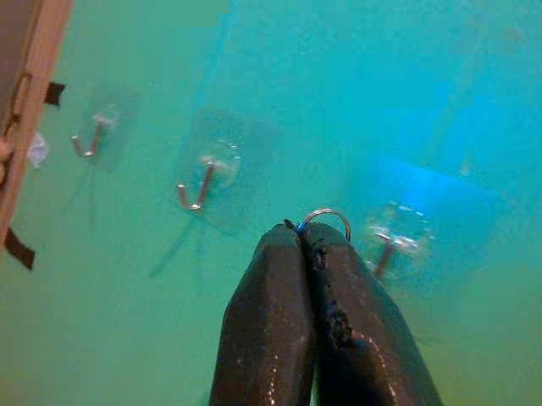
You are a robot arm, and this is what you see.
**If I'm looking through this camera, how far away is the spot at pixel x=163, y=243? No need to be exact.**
22 cm

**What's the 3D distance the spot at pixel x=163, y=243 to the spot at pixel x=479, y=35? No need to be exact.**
20 cm

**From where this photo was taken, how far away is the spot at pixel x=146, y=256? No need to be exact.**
23 cm

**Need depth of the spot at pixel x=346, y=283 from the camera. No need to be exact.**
7 cm

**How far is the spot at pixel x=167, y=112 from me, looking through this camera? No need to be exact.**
23 cm

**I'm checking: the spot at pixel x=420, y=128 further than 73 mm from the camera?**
yep

